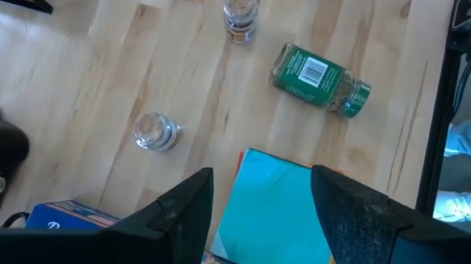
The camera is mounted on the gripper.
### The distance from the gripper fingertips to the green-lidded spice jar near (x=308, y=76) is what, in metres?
0.208

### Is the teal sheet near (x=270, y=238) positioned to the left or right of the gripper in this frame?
right

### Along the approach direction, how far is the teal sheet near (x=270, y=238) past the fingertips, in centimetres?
13.6

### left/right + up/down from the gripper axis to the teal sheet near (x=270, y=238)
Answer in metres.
0.029 right, then 0.156 down

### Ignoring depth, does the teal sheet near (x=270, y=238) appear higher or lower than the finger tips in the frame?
lower

